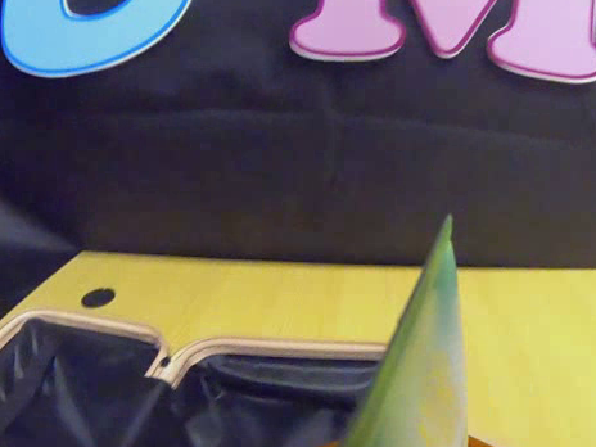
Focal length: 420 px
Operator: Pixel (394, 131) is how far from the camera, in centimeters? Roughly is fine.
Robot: Somewhere near 43 centimeters.
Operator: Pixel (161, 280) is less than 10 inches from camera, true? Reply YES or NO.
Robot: NO
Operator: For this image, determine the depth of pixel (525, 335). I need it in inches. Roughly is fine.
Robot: The depth is 16 inches.
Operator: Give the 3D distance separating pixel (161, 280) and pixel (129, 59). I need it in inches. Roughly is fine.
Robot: I get 14 inches.
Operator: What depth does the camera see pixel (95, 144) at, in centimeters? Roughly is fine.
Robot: Its depth is about 49 centimeters.
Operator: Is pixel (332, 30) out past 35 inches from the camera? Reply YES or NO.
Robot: NO
